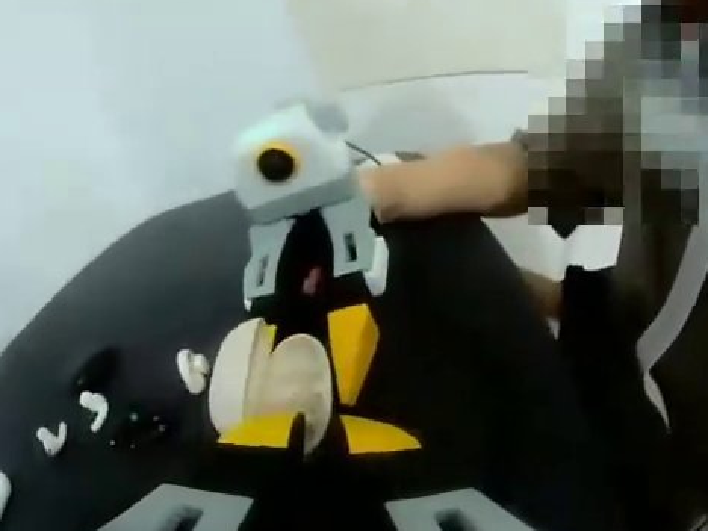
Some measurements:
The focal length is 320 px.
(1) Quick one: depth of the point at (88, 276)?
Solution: Close to 43.4 cm.
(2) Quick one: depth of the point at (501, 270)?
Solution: Close to 22.2 cm.
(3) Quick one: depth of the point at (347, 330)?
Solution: Close to 15.3 cm.
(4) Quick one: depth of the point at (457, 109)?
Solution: Close to 57.4 cm.
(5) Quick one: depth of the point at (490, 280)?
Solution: Close to 21.4 cm.
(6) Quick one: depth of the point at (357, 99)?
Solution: Close to 57.3 cm.
